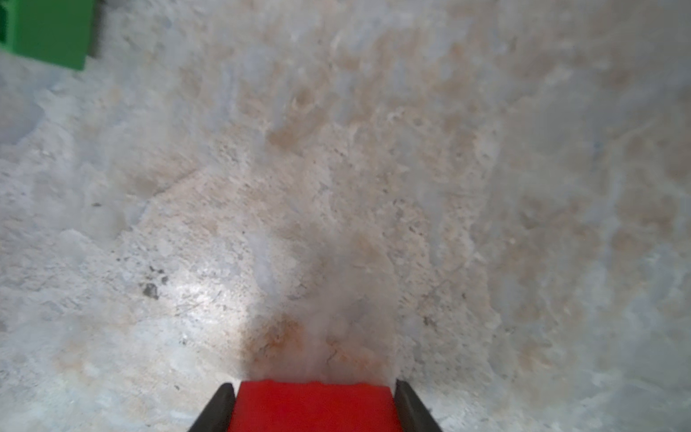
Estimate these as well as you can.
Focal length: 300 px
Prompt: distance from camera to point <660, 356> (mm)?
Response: 105 millimeters

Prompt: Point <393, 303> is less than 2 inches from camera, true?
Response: No

